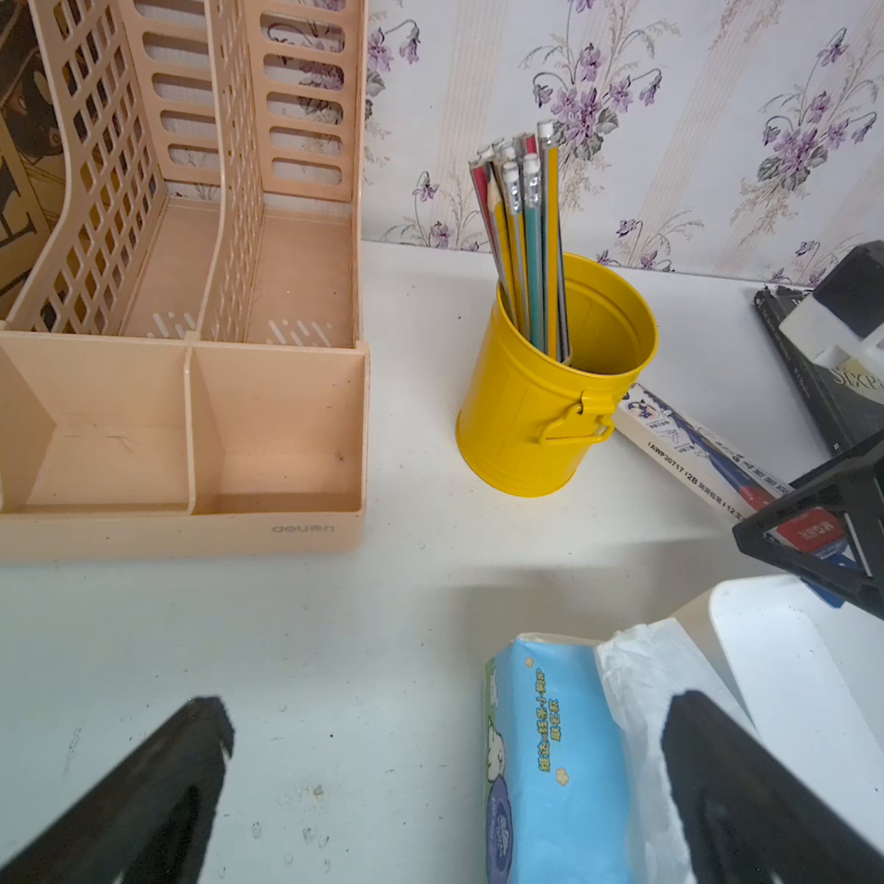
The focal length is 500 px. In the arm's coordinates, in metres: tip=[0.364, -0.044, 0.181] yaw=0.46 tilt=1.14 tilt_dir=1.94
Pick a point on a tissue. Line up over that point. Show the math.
Tissue: pixel (631, 688)
Going straight down, the gripper lands at: (381, 795)
Gap right in the picture ~ 0.089 m
Gap up in the picture ~ 0.027 m
Picture right, in the arm's axes = (cos(yaw), sin(yaw)) = (cos(0.46), sin(0.46)) = (0.896, 0.444)
Picture up, in the arm's axes = (-sin(yaw), cos(yaw)) = (-0.444, 0.896)
Move = gap right * picture right + gap up * picture up = 0.089 * (0.896, 0.444) + 0.027 * (-0.444, 0.896) = (0.068, 0.064) m
Target = tip + move = (0.364, -0.044) + (0.068, 0.064) = (0.432, 0.020) m
Length of the move = sqrt(0.068**2 + 0.064**2) = 0.093 m
Already lined up (within 0.02 m)? 0.093 >= 0.02, so no
